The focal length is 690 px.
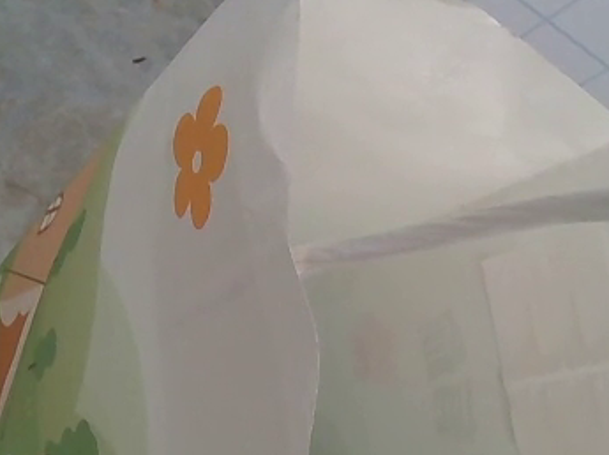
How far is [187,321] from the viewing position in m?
0.122

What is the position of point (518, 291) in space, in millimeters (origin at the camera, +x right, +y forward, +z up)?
(64, 208, -20)

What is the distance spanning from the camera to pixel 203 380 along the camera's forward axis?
0.377ft

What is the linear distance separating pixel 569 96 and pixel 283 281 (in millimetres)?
108

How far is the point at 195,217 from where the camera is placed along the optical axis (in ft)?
0.410

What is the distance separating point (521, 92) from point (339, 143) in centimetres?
4.7

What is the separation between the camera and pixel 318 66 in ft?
0.517

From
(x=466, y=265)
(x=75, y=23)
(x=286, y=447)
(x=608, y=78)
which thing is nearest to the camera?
(x=286, y=447)

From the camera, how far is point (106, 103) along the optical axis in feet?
1.346

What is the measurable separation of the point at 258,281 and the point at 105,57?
0.352 metres

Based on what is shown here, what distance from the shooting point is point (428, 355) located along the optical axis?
22.7 cm

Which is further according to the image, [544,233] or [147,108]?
[544,233]

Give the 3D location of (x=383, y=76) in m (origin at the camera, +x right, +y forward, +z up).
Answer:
(0.018, 0.164, 0.034)

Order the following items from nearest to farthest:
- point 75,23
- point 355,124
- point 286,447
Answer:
point 286,447 → point 355,124 → point 75,23

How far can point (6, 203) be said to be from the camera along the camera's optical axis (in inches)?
13.85

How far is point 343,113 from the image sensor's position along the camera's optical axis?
17.4cm

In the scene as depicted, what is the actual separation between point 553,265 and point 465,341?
1.45 inches

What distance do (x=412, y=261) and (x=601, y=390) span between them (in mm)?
76

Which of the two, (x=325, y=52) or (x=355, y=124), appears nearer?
(x=325, y=52)

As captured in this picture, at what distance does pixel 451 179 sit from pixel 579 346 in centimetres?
6.0

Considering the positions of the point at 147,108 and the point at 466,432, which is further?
the point at 466,432

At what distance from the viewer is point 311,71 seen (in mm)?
159

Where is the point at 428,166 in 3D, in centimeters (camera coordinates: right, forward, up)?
(3.5, 19.9, 1.7)
